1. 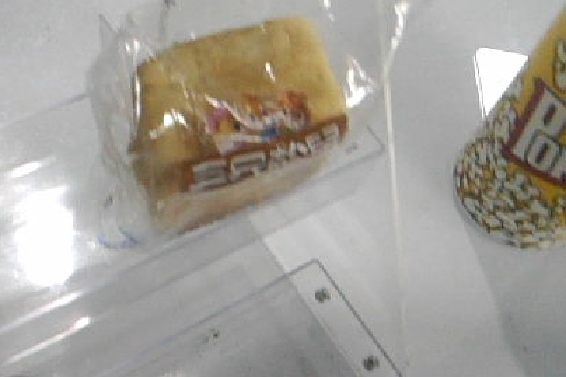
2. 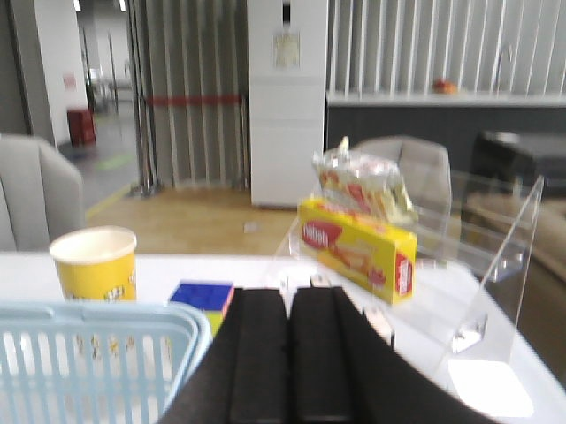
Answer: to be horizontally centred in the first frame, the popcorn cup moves left.
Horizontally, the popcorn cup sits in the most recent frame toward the left.
